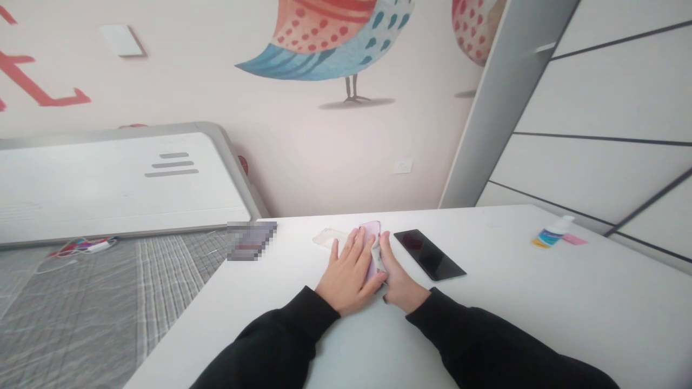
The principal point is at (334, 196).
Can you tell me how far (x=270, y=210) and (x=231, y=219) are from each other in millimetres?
253

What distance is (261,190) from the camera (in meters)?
0.927

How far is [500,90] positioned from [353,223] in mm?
781

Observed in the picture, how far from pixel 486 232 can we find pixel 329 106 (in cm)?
76.9

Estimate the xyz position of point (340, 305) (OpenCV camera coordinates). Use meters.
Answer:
(0.008, 0.209, 0.248)

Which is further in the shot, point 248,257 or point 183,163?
point 183,163

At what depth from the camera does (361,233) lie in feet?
1.060

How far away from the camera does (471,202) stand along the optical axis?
82.0 cm

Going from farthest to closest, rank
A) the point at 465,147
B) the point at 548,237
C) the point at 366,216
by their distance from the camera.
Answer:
1. the point at 465,147
2. the point at 366,216
3. the point at 548,237

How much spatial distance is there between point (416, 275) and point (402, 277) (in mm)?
117

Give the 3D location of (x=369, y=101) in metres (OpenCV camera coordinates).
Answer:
(0.139, -0.512, 0.692)

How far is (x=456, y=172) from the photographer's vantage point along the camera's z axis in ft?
2.761

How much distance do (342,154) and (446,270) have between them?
69.8 cm

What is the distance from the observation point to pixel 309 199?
0.994 metres

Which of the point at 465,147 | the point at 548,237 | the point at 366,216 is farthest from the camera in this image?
the point at 465,147

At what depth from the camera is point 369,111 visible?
0.721 meters

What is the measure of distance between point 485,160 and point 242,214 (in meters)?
1.092

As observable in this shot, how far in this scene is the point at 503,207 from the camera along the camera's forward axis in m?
0.554

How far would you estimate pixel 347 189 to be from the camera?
940mm

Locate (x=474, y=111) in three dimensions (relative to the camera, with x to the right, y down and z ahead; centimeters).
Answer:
(55.0, -45.1, 67.6)

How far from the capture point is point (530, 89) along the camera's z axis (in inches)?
20.78

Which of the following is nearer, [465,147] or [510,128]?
[510,128]

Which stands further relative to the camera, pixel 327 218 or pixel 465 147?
pixel 465 147
